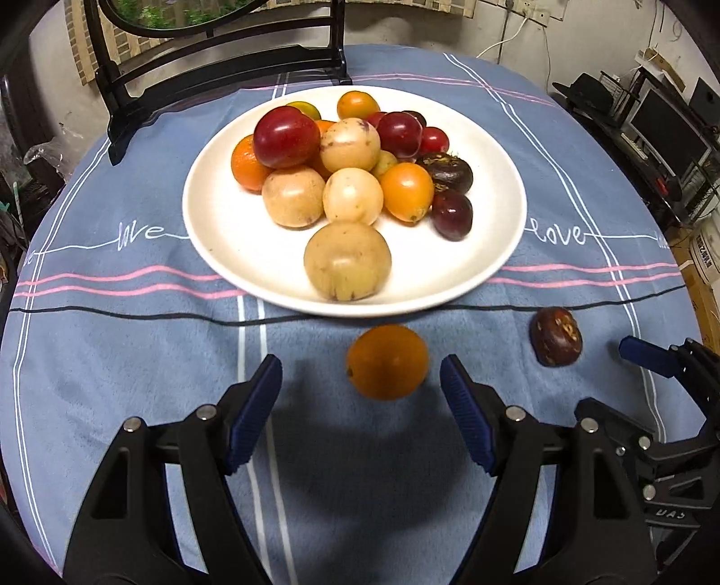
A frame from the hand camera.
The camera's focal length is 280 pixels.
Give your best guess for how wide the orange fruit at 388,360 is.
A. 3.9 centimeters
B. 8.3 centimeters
A
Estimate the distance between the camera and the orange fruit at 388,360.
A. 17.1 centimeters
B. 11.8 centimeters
B
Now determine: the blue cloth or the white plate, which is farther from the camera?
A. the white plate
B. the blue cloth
A
